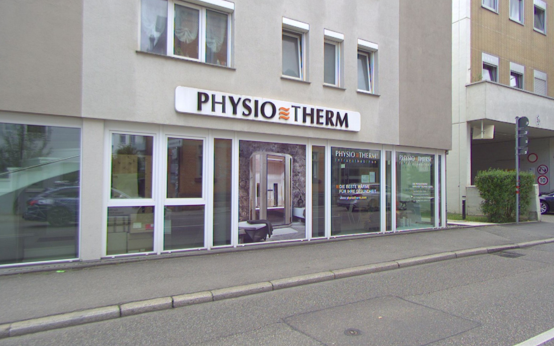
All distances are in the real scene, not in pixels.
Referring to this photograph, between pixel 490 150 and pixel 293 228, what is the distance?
2047cm

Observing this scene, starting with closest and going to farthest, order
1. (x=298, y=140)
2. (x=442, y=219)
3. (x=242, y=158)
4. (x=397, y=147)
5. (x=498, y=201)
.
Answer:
(x=242, y=158), (x=298, y=140), (x=397, y=147), (x=442, y=219), (x=498, y=201)

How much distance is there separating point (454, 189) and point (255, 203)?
39.5 ft

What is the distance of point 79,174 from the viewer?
6456 mm

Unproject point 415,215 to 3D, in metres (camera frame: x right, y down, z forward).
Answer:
(4.49, 1.32, 11.51)

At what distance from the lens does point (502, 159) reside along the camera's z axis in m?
23.0

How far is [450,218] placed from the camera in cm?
1320

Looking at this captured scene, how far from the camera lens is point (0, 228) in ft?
23.5

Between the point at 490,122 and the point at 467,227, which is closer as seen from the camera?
the point at 467,227

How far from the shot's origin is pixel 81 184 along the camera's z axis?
6421 millimetres

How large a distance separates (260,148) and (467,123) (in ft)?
40.7

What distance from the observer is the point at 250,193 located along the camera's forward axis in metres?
8.32

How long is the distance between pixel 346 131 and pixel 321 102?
108cm

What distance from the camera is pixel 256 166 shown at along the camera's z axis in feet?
27.4

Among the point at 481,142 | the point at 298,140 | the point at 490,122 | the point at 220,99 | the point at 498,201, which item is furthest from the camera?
the point at 481,142

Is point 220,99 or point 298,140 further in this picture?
point 298,140

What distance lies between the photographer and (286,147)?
8.83 metres

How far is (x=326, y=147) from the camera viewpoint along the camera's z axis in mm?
9394

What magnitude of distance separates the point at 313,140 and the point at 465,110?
10.4m

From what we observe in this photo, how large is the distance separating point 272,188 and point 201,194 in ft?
5.78

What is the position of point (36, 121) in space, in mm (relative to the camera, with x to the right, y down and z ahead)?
(-4200, -867, 6224)

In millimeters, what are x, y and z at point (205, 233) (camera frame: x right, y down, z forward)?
(-1562, 1268, 7698)

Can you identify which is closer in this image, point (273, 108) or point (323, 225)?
point (273, 108)
